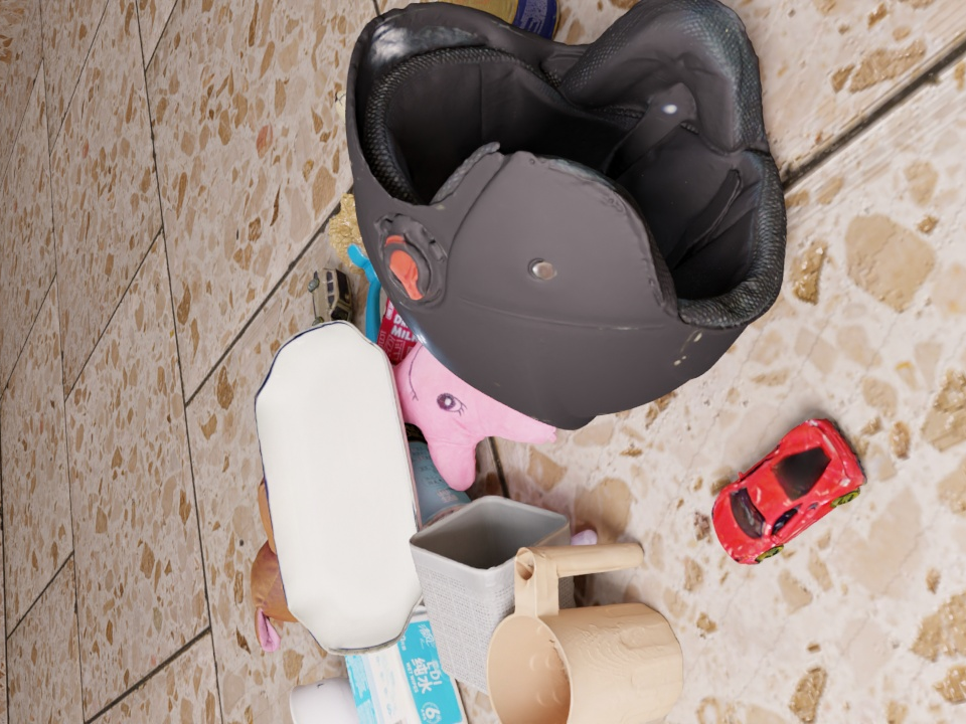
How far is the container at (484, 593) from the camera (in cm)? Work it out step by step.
Edge pixels: (546, 509), (452, 678)
Actual size ≈ 14.0 cm
Size in pixels = √((546 - 452)² + (678 - 509)²) = 193 px
Focal length ≈ 920 px
Depth = focal length × actual size / size in pixels = 920 × 14.0 / 193 = 66.7 cm
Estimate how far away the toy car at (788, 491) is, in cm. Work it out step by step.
Edge pixels: (718, 540), (850, 444)
Actual size ≈ 9.5 cm
Size in pixels = √((850 - 718)² + (540 - 444)²) = 163 px
Depth = focal length × actual size / size in pixels = 920 × 9.5 / 163 = 53.6 cm
